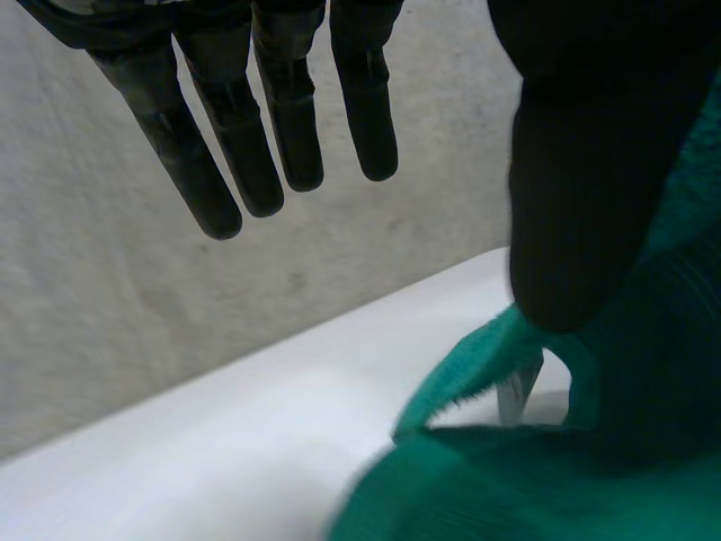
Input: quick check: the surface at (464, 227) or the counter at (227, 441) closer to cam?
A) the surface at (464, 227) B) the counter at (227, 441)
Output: B
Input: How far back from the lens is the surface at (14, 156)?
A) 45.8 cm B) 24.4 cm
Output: A
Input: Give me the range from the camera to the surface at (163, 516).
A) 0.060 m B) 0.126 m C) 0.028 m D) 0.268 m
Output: D
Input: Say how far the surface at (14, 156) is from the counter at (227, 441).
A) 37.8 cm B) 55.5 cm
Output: A
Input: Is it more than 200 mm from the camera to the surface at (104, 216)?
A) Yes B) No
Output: A
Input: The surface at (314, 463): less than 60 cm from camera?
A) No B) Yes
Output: B
